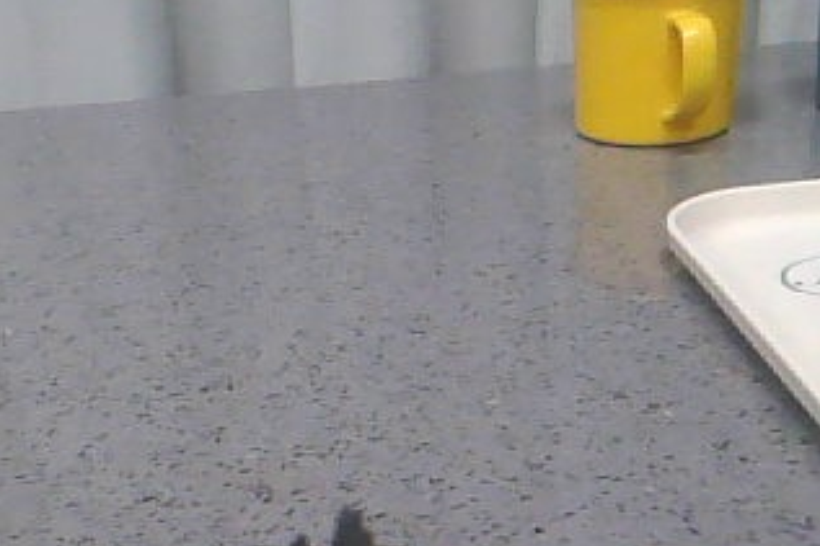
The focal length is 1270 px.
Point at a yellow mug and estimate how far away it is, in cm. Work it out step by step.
Pixel: (655, 19)
Endpoints: (575, 50), (738, 50)
Span in the image = 738 − 575 = 163 px
Actual span ≈ 6.8 cm
Distance = focal length × actual span ÷ span in the image = 1270 × 6.8 ÷ 163 = 53.0 cm
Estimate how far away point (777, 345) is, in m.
0.337
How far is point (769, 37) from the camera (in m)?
0.723
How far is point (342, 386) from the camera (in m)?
0.356
